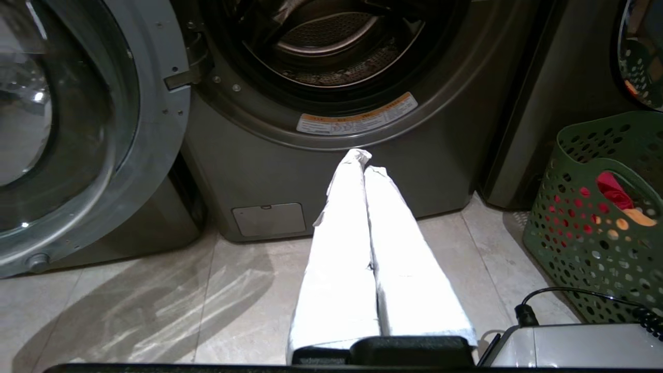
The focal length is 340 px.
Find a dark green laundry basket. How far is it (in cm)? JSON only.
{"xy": [597, 252], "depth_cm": 58.3}
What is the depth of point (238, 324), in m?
0.711
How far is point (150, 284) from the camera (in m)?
0.790
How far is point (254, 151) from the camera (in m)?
0.644
